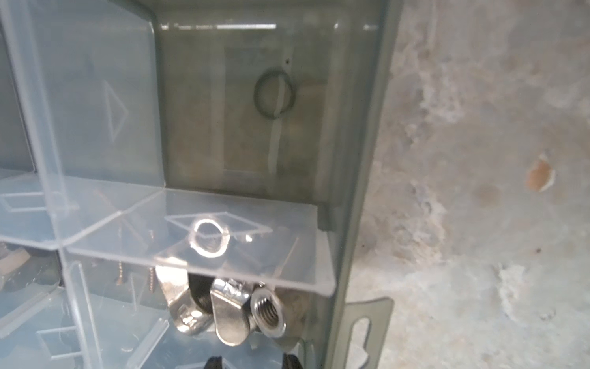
Can you tell me whether the spot at (32,63) or the spot at (312,137) is closer to the camera? spot at (32,63)
i need the depth for the spot at (243,131)
Report lengths in millimeters. Number only. 110
Estimate how far from the lens the spot at (565,279) is. Report lengths in millimeters. Number only. 114
